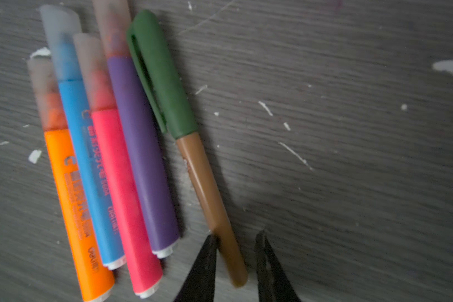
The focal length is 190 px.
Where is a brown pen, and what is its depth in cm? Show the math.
Position in the image: (146, 40)
Endpoints: (136, 15), (237, 286)
Size in the image = √((237 - 136)² + (286 - 15)²) = 289 px
Physical size ≈ 13.6 cm
Distance = focal length · physical size / size in the image = 190 · 13.6 / 289 = 8.9 cm
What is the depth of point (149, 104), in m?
0.10
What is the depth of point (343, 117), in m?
0.09
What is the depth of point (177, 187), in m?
0.11
